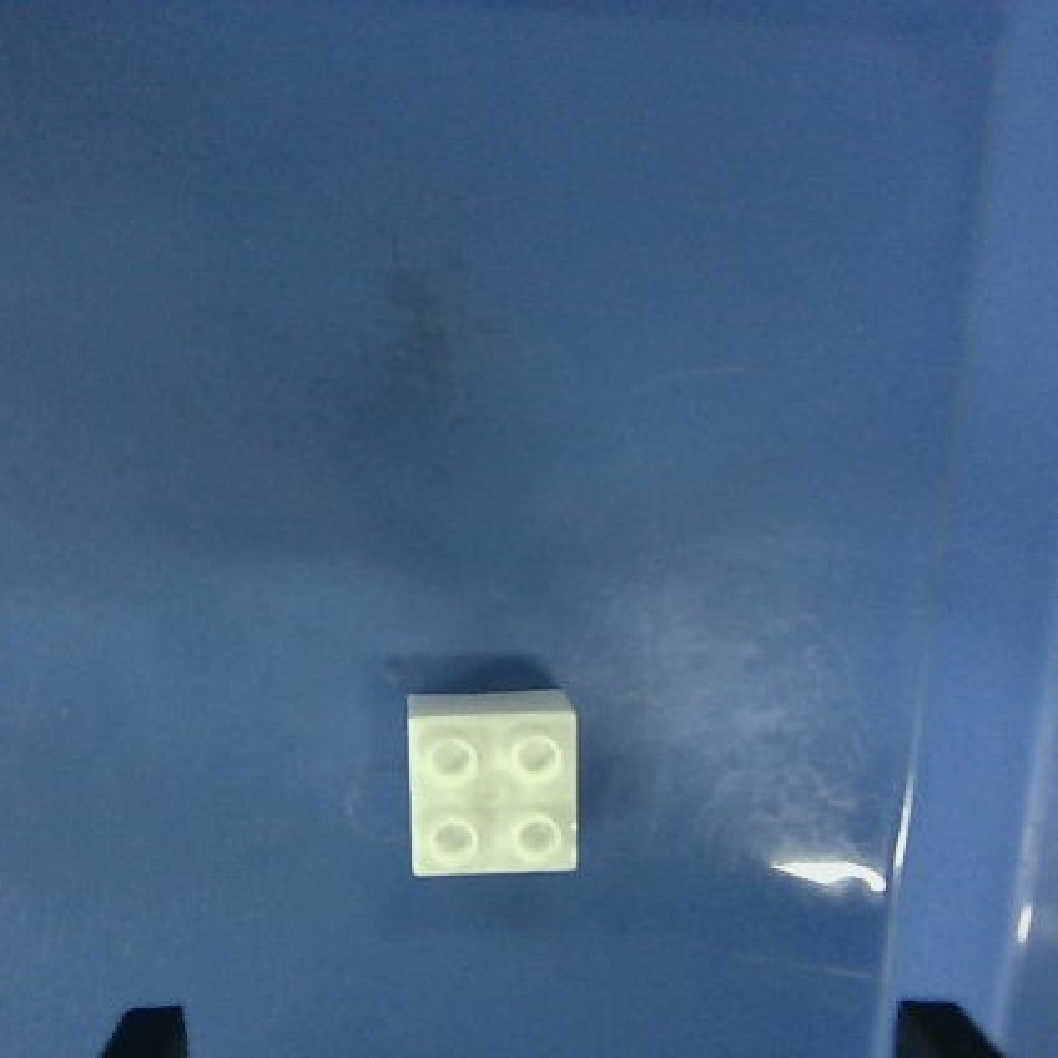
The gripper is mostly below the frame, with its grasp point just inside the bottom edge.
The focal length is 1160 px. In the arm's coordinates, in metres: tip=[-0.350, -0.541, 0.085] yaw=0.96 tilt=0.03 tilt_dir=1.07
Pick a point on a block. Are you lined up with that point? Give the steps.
Block: pixel (490, 754)
Spot straight below the gripper: (511, 855)
Gap right in the picture ≈ -0.004 m
Gap up in the picture ≈ 0.021 m
Picture right, in the arm's axes = (cos(yaw), sin(yaw)) = (cos(0.96), sin(0.96)) = (0.574, 0.819)
Picture up, in the arm's axes = (-sin(yaw), cos(yaw)) = (-0.819, 0.574)
Move = gap right × picture right + gap up × picture up = -0.004 × (0.574, 0.819) + 0.021 × (-0.819, 0.574) = (-0.019, 0.009) m
Target = tip + move = (-0.350, -0.541) + (-0.019, 0.009) = (-0.369, -0.532) m
Length of the move = √((-0.019)² + 0.009²) = 0.021 m
Lined up (within 0.02 m)? 0.021 ≥ 0.02, so no
